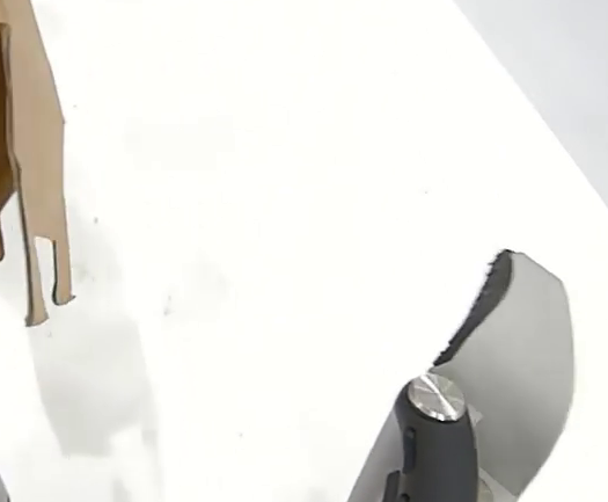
depth from camera for pixel [95, 450]
Give it in centimeters. Digits only. -> 32.0
Give the depth of pixel [173, 497] relative to the camera. Give it in centimeters. Digits only. -> 32.1
How much is the distance from pixel [591, 254] to pixel [95, 450] in centimeters? Digits only. -> 39.0
Could you check if pixel [591, 254] is closer to the camera than 60 centimetres? Yes or no? -> Yes.
How far from pixel [173, 497] is pixel [439, 451] in centimeters? Digits only. -> 28.6
Of the two, pixel [257, 499] and pixel [439, 451], which is closest to the camera? -> pixel [439, 451]
Depth to pixel [524, 341], please. Give it in centimeters. Digits only. -> 9.0
Where along the depth axis is pixel [448, 194], counting from the camera in centimeters? Digits only. -> 45.4
